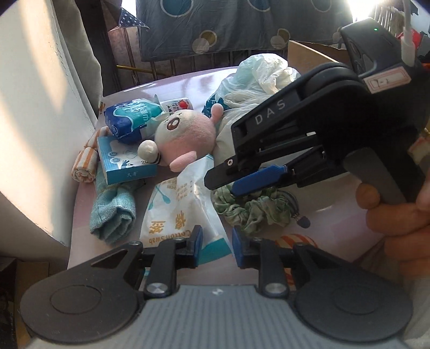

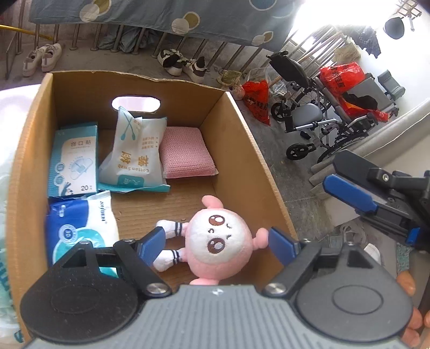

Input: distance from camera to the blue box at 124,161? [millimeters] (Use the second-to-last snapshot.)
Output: 234
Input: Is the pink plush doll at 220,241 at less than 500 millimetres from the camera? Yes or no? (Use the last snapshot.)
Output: Yes
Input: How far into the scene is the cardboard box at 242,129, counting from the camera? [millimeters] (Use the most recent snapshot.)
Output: 286
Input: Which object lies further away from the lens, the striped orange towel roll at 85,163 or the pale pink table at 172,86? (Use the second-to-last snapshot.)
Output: pale pink table
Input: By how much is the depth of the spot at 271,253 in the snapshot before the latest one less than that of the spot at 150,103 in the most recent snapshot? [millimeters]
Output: 204
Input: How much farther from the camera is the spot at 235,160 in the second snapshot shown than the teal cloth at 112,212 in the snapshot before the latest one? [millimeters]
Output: 107
